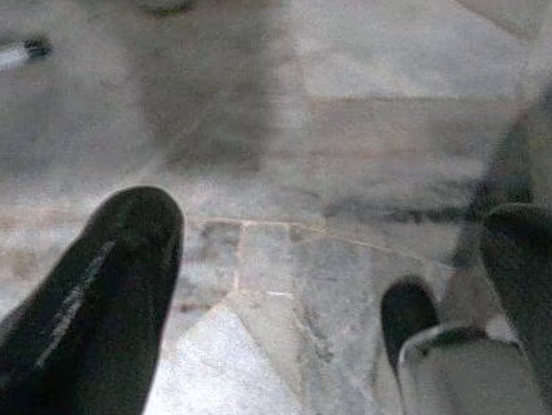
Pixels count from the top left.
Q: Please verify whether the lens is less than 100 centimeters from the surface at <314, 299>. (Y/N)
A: Y
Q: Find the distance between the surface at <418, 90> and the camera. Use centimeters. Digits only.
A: 63.9
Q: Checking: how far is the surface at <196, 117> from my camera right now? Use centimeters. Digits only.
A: 69.1
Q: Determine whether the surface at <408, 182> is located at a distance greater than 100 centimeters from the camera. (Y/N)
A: N
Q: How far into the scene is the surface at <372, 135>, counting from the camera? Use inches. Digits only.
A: 25.3
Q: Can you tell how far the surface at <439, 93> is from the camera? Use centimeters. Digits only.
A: 63.4
